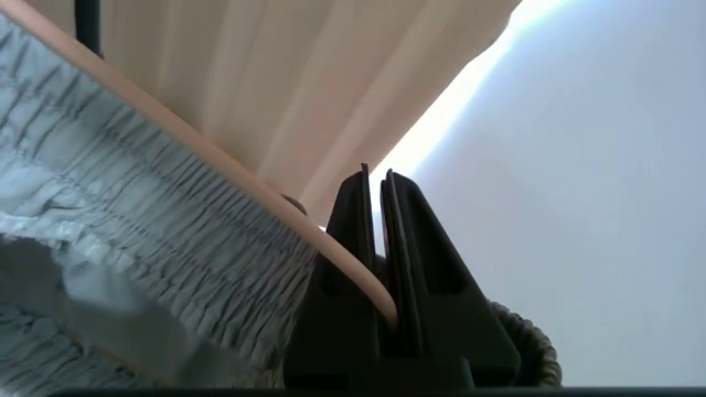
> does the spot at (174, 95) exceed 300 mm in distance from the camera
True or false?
true
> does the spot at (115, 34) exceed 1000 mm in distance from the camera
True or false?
false
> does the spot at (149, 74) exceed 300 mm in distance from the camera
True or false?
true
